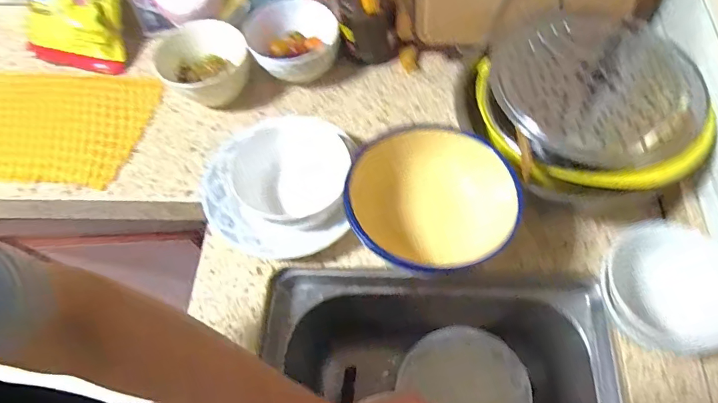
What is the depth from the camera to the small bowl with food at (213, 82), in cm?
64.1
